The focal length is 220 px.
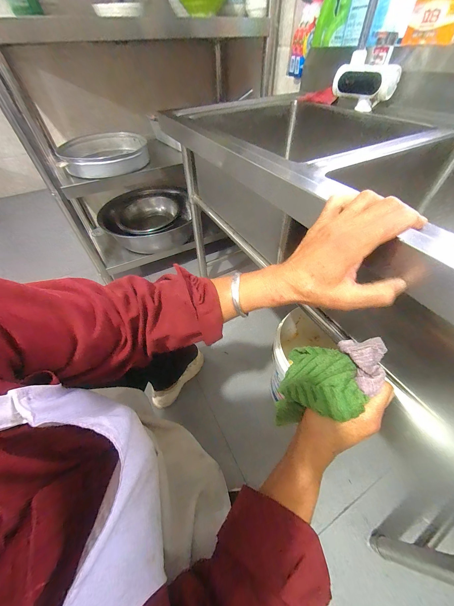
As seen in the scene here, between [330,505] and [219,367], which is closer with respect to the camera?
[330,505]

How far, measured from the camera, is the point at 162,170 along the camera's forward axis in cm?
94.7

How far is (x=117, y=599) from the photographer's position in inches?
6.72

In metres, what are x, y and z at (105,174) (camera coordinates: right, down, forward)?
(-0.483, -0.512, 0.885)

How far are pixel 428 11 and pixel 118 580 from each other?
3.768ft

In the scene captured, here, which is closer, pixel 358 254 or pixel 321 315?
pixel 358 254

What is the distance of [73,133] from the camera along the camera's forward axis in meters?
1.138

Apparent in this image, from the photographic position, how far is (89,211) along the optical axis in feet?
4.322

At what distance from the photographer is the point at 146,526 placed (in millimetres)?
233

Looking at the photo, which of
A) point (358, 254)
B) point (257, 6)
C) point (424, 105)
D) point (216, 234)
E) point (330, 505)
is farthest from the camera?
point (216, 234)

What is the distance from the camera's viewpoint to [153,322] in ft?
0.967

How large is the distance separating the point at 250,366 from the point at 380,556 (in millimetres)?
626

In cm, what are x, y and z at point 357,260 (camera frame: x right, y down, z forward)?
(13.1, -4.3, 22.3)

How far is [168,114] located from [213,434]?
1.053 meters

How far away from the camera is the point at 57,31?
63.3 centimetres

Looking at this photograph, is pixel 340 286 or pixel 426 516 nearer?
pixel 340 286

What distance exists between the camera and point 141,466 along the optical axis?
0.243 meters

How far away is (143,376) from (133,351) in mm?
532

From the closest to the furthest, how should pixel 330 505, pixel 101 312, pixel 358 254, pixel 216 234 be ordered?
pixel 358 254
pixel 101 312
pixel 330 505
pixel 216 234

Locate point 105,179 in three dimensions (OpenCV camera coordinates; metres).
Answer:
(-0.483, -0.491, 0.883)

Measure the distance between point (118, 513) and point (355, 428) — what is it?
255 mm

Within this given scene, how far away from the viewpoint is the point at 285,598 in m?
0.210

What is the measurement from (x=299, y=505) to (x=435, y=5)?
105.8cm
